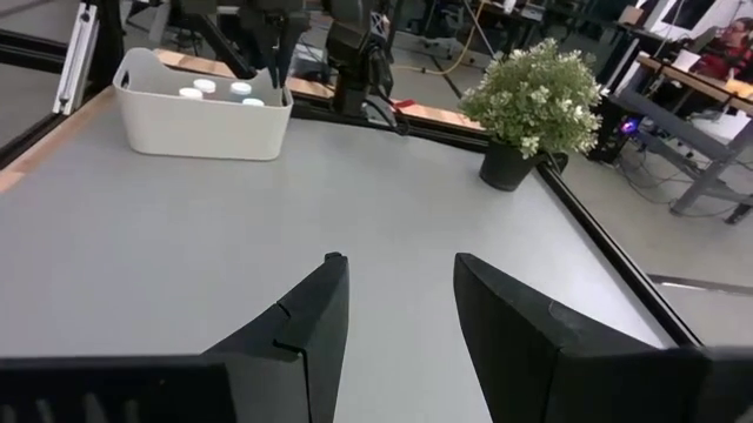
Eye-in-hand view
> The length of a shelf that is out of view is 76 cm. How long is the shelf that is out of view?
The shelf is 76 cm long.
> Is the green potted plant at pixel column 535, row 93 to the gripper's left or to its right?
right
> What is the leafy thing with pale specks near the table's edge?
A potted plant
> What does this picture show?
A robot gripper's view over a grey tabletop with a white bin of white-topped items and a potted plant, in a cluttered workshop.
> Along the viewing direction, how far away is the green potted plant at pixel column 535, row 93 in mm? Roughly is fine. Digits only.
472
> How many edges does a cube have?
Twelve
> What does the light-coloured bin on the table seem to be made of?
Plastic
